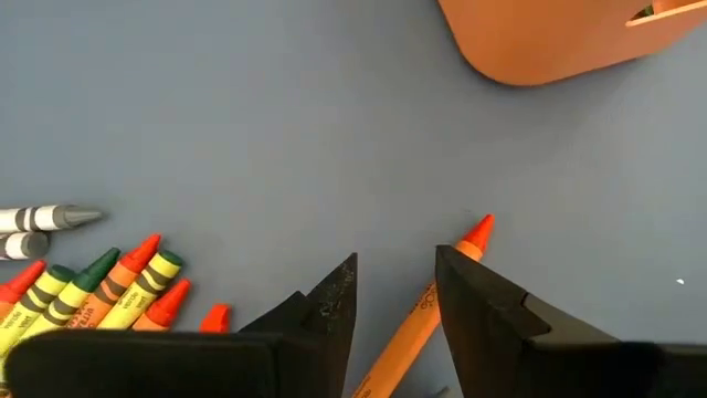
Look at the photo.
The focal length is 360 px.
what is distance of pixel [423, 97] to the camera About 133 mm from the camera.
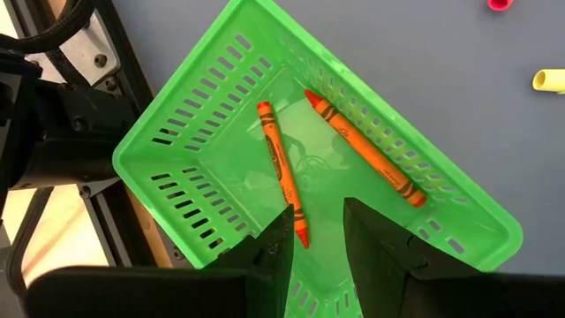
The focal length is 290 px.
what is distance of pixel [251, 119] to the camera About 187 mm from the camera.
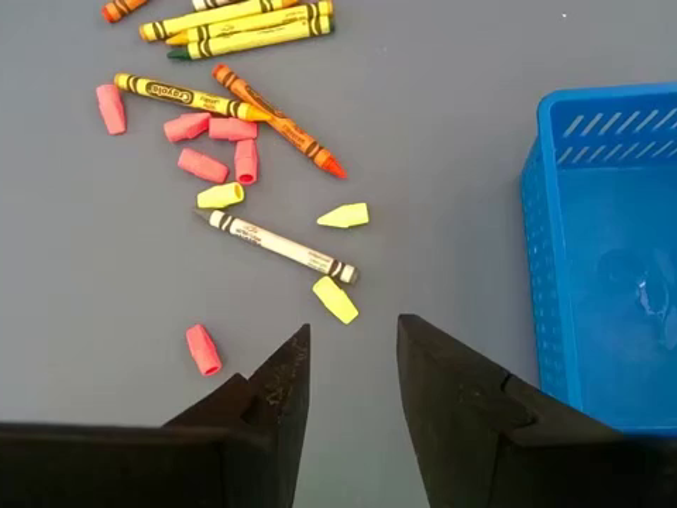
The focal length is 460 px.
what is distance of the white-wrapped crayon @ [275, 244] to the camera About 226 mm from the camera.
